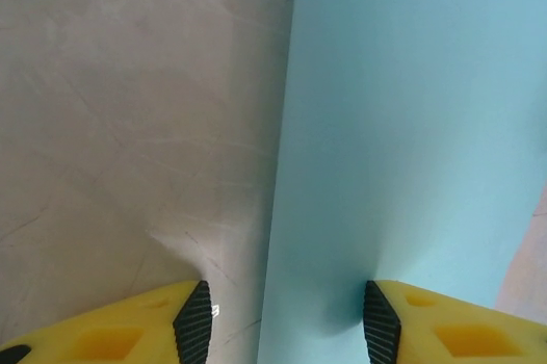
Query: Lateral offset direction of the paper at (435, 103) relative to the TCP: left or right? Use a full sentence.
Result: To reach the paper at (435, 103), the hand has to go right.
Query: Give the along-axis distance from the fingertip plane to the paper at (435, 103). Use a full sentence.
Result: The forward distance from the fingertips along the tool axis to the paper at (435, 103) is 2.9 cm.
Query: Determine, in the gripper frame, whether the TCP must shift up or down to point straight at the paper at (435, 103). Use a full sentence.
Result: In the gripper's frame, the vertical direction toward the paper at (435, 103) is up.
